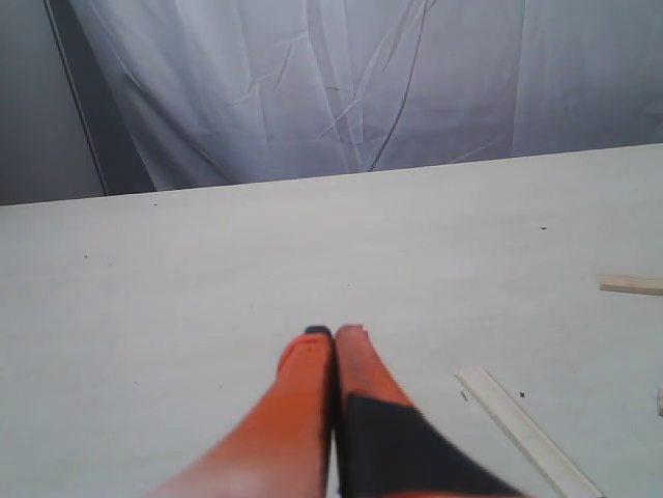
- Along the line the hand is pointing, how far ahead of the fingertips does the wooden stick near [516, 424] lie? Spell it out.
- Sixteen centimetres.
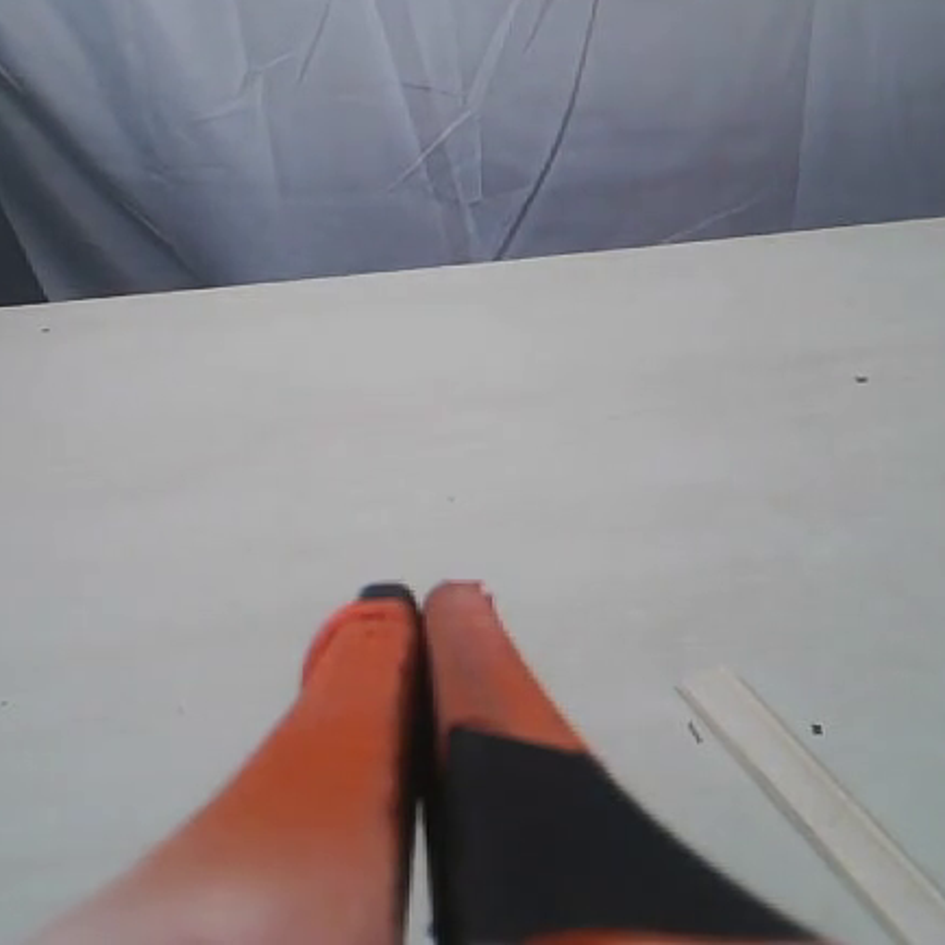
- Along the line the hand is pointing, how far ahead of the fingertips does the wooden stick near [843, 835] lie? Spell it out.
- Fifteen centimetres.
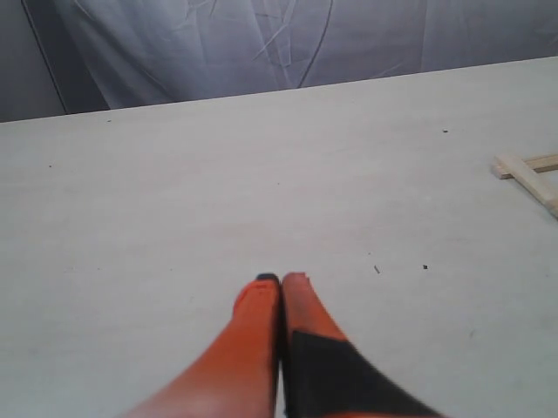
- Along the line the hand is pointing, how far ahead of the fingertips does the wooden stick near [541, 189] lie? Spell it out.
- Twenty-nine centimetres.
